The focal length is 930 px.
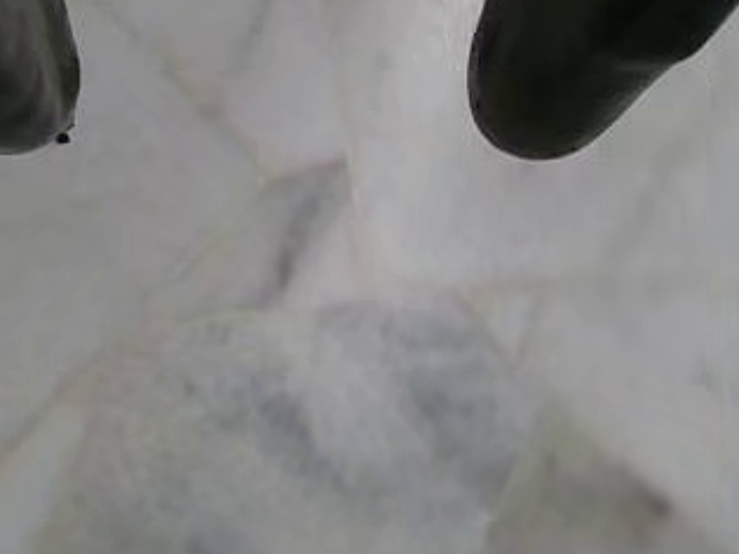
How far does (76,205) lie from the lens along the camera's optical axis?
613 mm

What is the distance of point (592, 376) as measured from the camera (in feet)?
2.487

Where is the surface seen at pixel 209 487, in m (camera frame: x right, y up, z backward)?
(-0.117, -0.150, -0.683)

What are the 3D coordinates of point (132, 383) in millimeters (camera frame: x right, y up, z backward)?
(-167, -75, -651)

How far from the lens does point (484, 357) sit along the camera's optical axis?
72.6 cm

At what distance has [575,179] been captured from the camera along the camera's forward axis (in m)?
0.719

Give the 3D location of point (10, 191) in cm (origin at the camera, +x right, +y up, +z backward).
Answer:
(-24.0, 5.7, -59.9)

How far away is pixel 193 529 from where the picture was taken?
68.6cm

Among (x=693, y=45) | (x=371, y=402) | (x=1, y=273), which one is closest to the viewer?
(x=693, y=45)

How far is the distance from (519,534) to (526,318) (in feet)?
0.565

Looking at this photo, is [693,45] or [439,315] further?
[439,315]

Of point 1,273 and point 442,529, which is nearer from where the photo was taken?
point 1,273

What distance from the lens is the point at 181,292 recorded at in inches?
25.47

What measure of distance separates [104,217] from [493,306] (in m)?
0.296

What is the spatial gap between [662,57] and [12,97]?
0.057 metres

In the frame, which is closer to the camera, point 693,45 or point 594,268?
point 693,45

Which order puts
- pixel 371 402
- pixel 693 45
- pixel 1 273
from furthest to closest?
pixel 371 402 → pixel 1 273 → pixel 693 45

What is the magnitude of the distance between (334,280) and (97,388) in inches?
7.22

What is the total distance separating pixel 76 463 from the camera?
0.651 m

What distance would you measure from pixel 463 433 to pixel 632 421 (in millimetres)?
143

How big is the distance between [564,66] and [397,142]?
0.590m

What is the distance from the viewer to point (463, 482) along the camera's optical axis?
74.2 centimetres

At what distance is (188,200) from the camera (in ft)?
2.080
